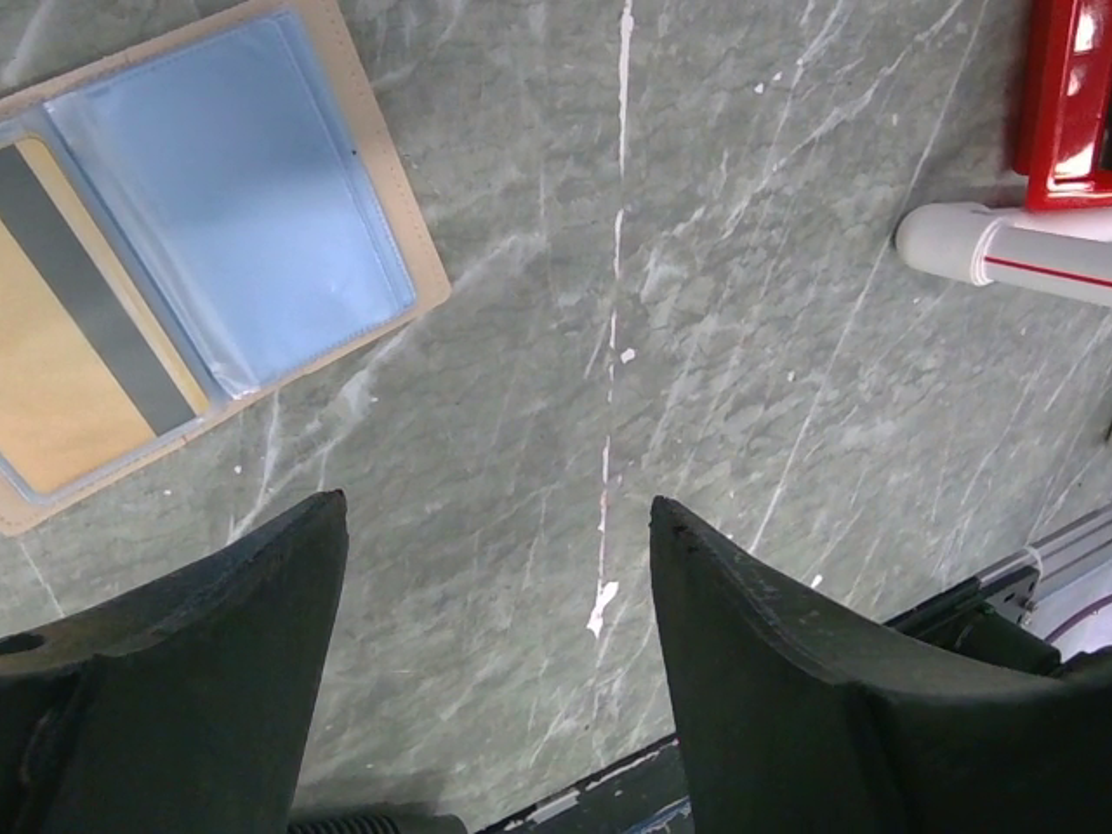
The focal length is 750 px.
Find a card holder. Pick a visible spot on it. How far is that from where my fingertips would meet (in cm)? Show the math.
Where the fingertips would meet: pixel (495, 509), depth ≈ 14.9 cm
Card holder: pixel (101, 264), depth ≈ 20.9 cm
Forward = object depth - fingertip depth = 20.9 - 14.9 = 6.0 cm
Right of the fingertips ≈ -11.3 cm
Down from the fingertips ≈ -6.1 cm
Distance = √(forward² + right² + down²) = √(6.0² + (-11.3)² + (-6.1)²) = 14.2 cm
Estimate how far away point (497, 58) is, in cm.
24.9
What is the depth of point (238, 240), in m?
0.223
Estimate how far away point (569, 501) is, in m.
0.341
